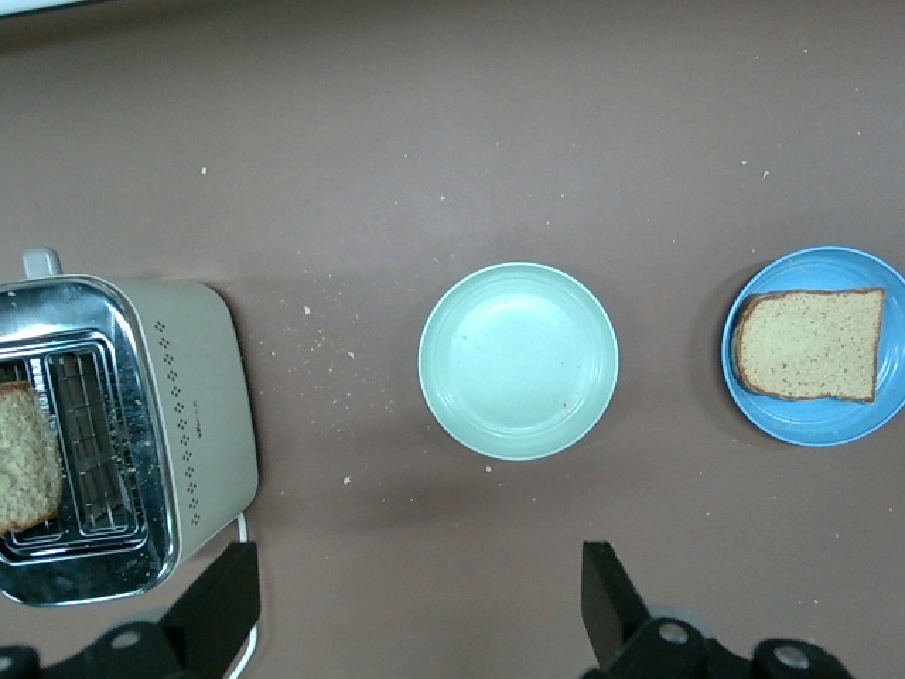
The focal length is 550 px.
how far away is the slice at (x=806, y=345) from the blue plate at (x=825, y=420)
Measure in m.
0.086 meters

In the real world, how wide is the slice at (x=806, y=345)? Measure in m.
0.138 meters

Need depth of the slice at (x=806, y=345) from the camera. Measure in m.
0.534 meters

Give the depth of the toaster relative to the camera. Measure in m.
0.399 meters

